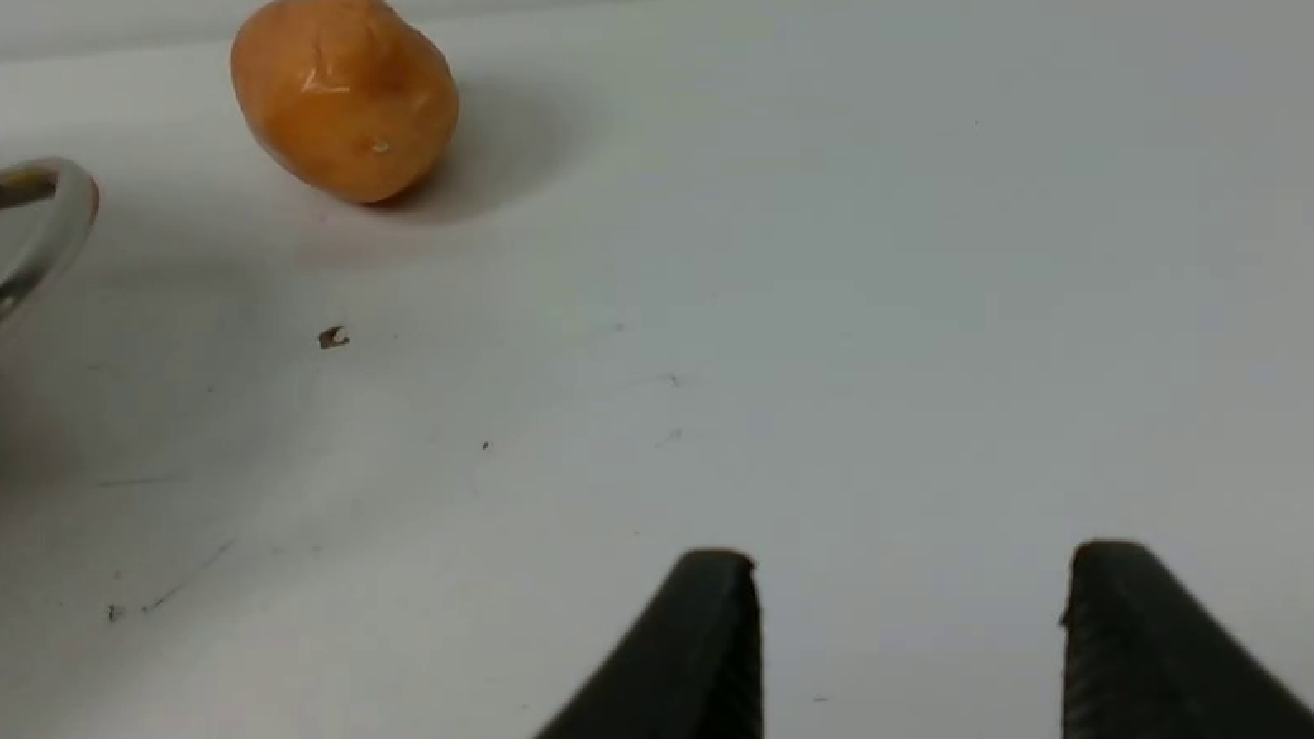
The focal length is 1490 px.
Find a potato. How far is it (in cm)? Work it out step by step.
Location: (344, 85)
Opposite edges: (261, 8), (427, 174)
Size in pixels = √((427 − 261)² + (174 − 8)²) = 235 px
Real size ≈ 6.2 cm
Depth = focal length × real size ÷ size in pixels = 1490 × 6.2 ÷ 235 = 39.3 cm
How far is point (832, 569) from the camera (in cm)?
31.3
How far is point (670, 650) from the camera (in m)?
0.094
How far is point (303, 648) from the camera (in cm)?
30.8
